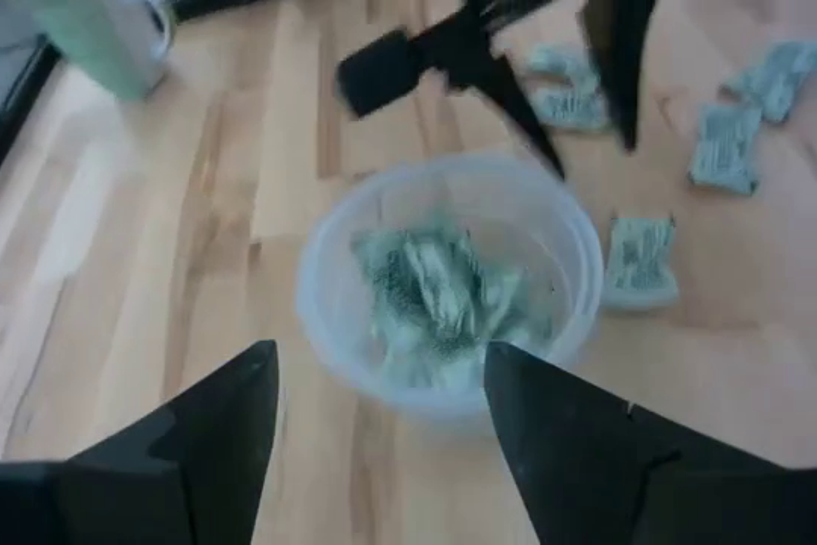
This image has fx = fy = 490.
> Does the white handle at pixel [168, 38] lie closer than 0.86 m to the tips of the claw?
Yes
